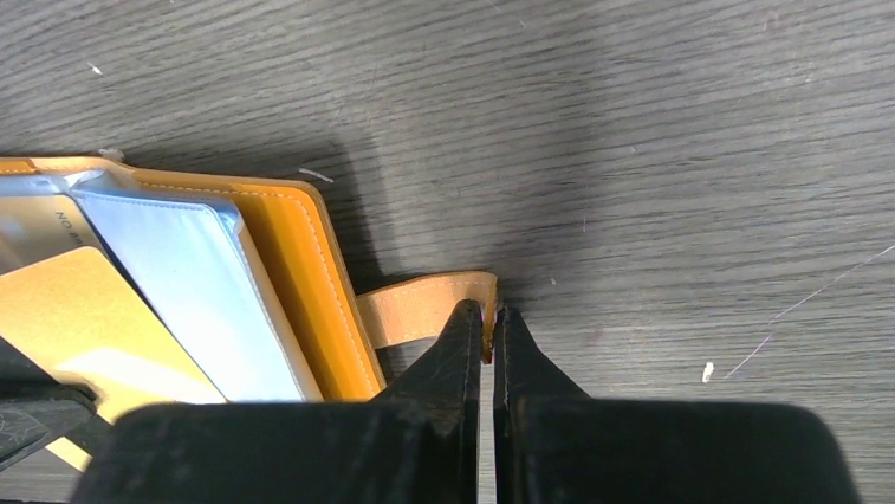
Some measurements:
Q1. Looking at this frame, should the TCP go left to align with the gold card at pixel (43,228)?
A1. Yes.

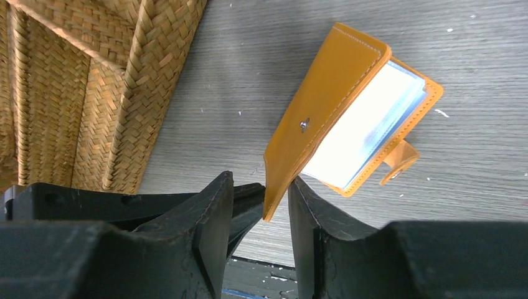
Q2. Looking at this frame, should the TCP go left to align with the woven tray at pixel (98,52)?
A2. Yes.

